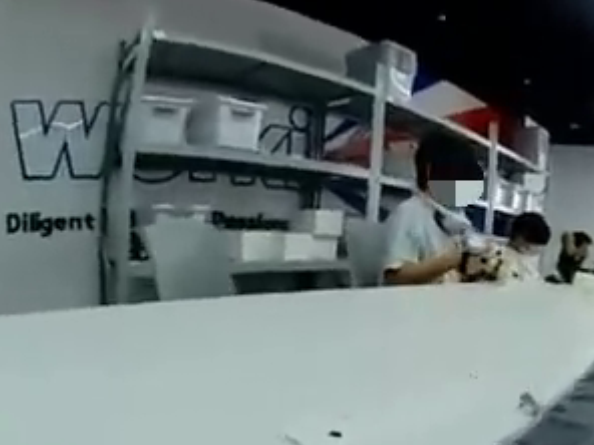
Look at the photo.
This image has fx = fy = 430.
The small white tag at pixel <320, 437> or pixel <388, 105>: which one is nearer the camera?

the small white tag at pixel <320, 437>

How much distance separates the camera from pixel <566, 211>?

roughly 5.66 m

Depth of pixel <241, 37> from the viewer?

roughly 2.89 m

how far away is pixel <155, 153> from the camera in this shot

roughly 1.90 m

Distance between pixel <388, 105> and the small white tag at pixel <320, 437> please

roughly 2.86 m

What distance is pixel <562, 397> from the camera at?

roughly 0.35 m

